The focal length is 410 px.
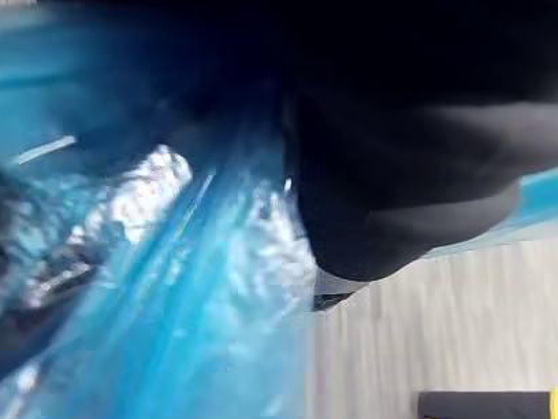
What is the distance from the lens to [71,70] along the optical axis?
0.074m

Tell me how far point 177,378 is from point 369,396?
120.4 centimetres

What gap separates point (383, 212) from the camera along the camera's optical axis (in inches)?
2.81

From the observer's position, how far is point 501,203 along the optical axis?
67 mm

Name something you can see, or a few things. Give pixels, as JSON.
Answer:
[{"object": "blue bag", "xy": [118, 301]}]

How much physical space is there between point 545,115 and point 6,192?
0.082 metres

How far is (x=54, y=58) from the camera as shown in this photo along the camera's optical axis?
0.074 meters

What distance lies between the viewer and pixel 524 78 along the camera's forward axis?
0.050 metres

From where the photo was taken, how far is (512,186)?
2.56 inches

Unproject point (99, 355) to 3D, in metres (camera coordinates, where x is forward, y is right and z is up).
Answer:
(0.064, -0.028, -0.023)

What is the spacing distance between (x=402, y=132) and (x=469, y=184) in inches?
0.54

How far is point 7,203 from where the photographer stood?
71 millimetres

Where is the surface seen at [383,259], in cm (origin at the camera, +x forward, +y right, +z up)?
(8.2, 2.1, -1.0)

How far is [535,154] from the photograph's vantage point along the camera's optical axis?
56mm

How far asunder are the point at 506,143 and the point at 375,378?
1.247 meters
